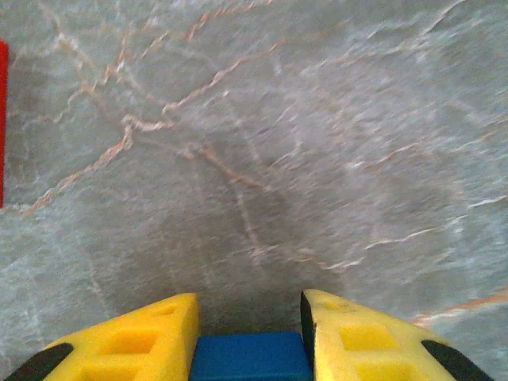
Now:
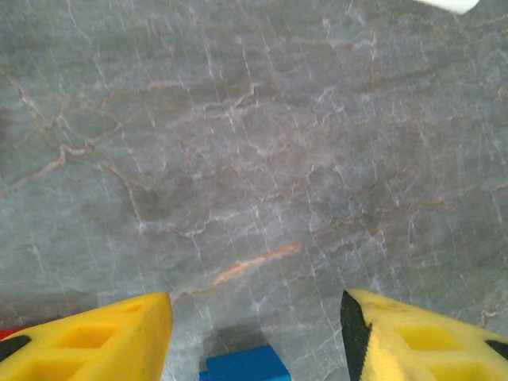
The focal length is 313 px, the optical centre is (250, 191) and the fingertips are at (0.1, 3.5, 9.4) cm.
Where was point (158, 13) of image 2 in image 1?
out of view
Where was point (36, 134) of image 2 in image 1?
[85, 98]
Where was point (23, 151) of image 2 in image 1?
[67, 128]
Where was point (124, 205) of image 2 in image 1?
[228, 219]
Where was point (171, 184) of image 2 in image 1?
[309, 181]
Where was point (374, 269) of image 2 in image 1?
out of view
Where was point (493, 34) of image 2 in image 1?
out of view
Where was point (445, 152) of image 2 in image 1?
out of view
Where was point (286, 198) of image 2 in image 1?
out of view
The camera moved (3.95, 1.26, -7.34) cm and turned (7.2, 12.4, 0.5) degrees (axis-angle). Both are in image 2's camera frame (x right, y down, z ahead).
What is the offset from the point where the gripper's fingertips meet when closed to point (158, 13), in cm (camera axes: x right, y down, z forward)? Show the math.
Same point in image 1: out of view, so can't triangulate
Depth ~ 16.7 cm
Right of the camera = (x - centre x) * depth / focal length = (158 - 250) * 16.7 / 313 = -4.9 cm
Down from the camera = (y - centre y) * depth / focal length = (13 - 191) * 16.7 / 313 = -9.5 cm
From the fingertips = (right, down, depth) - fingertips = (-4.9, -9.5, 16.7) - (0.1, 3.5, 9.4) = (-5.0, -13.0, 7.3) cm
Would the fingertips close on that exact spot? no
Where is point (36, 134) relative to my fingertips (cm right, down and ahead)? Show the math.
Same point in image 1: (85, 98)
Lens distortion: small
Without the rotation = (85, 98) rotated by (-7.2, -12.4, -0.5) degrees = (-8, 131)
Disparity in x = -8 - 36 = -44 px
Pixels from centre = -8 - 250 = -258 px
Depth = (focal length * move right - pixels from centre * move ahead) / disparity = (313 * 3.95 - (-258) * (-7.34)) / (-44) = (1236.35 - 1893.72) / (-44) = -657.37 / (-44) = 14.9 cm
Right of the camera = (x - centre x) * depth / focal length = (36 - 250) * 14.9 / 313 = -10.2 cm
Down from the camera = (y - centre y) * depth / focal length = (134 - 191) * 14.9 / 313 = -2.7 cm
From the fingertips = (right, down, depth) - fingertips = (-10.2, -2.7, 14.9) - (0.1, 3.5, 9.4) = (-10.3, -6.2, 5.5) cm
Would the fingertips close on that exact spot? no
